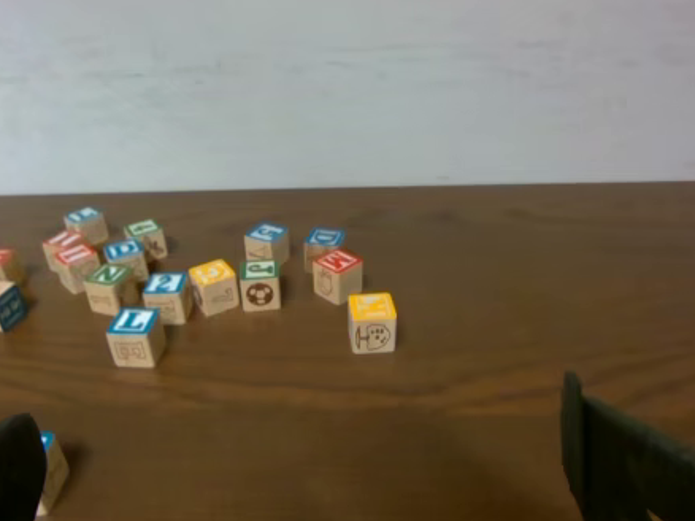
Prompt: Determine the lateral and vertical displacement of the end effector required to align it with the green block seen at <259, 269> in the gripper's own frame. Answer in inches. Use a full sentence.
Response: The gripper should go 1.1 in to the left and 3.9 in down.

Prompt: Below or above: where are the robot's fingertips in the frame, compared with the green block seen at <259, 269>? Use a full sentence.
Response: In the frame, the robot's fingertips are below the green block seen at <259, 269>.

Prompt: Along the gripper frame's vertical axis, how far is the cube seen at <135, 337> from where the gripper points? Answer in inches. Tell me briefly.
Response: Shift 4.6 in down.

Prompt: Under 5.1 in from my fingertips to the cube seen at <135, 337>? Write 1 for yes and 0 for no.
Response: 0

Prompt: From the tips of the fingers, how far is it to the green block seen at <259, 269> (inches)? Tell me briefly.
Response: About 12.4 in from the green block seen at <259, 269>.

